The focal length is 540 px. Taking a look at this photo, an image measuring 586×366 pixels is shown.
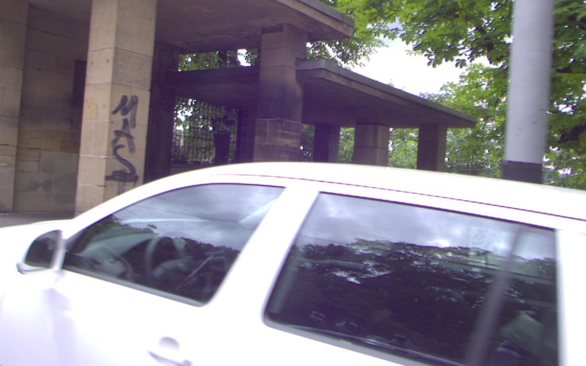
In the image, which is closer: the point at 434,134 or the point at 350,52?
the point at 434,134

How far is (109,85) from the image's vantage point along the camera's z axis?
5.69 meters

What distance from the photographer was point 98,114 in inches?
228

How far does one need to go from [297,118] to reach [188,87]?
107 inches

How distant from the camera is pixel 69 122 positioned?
8732 millimetres

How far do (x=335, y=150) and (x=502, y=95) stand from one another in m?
4.40

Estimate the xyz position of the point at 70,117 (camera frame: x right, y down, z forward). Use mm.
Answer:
(-3617, -1036, 8759)

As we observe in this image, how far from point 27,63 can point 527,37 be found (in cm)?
733

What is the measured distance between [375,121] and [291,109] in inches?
108

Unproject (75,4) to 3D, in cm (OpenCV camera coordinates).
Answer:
(-314, -249, 774)

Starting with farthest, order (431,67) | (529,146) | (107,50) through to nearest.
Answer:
(431,67) → (107,50) → (529,146)

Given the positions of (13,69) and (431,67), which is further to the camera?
(431,67)

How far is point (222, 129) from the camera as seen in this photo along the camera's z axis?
44.8ft

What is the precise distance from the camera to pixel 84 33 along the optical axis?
8848 mm

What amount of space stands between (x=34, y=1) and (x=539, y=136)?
23.7 ft

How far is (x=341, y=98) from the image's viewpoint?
9.52 meters

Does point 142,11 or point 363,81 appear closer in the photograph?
point 142,11

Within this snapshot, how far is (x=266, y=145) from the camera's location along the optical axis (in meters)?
8.12

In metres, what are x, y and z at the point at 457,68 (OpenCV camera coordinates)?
(3.38, -2.28, 11.20)

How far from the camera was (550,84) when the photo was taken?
334cm

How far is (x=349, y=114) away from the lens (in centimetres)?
1190

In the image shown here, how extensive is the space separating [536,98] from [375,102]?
649 centimetres

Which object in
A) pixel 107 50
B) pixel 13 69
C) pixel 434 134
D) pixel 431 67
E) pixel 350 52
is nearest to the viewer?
pixel 107 50
